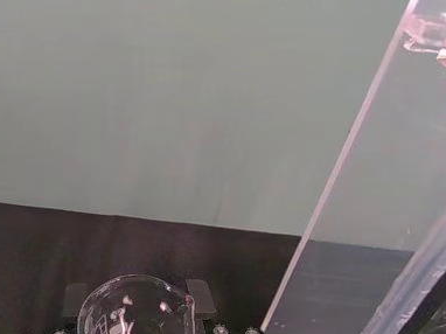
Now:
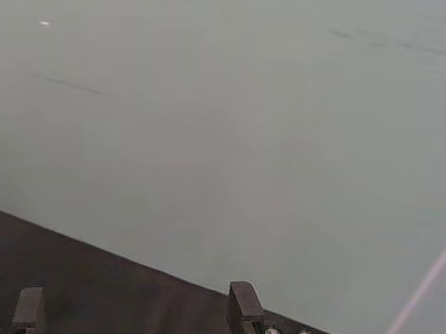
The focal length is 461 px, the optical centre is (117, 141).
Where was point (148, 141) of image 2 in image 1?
[39, 63]
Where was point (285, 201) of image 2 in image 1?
[196, 96]
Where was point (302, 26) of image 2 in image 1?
out of view
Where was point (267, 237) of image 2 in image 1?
[186, 137]
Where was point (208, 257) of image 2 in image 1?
[132, 172]
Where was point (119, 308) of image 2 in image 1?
[4, 262]
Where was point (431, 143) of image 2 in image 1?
[329, 1]
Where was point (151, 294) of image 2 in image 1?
[43, 234]
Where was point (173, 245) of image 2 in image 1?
[93, 169]
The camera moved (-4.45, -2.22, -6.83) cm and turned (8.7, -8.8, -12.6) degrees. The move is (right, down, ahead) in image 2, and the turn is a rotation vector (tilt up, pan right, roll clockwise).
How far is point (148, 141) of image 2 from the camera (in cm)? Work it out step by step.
Same point in image 1: (39, 63)
Lens distortion: small
With the camera's turn undone = (39, 63) rotated by (-8.7, 8.8, 12.6) degrees = (121, 127)
Disparity in x = 121 - 148 = -27 px
Pixels from centre = 121 - 117 = 4 px
Depth = (focal length * move right - pixels from centre * move ahead) / disparity = (461 * (-4.45) - 4 * (-6.83)) / (-27) = (-2051.45 - (-27.32)) / (-27) = -2024.13 / (-27) = 75.0 cm
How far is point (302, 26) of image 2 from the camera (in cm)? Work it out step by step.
Same point in image 1: out of view, so can't triangulate
Depth: about 59.2 cm
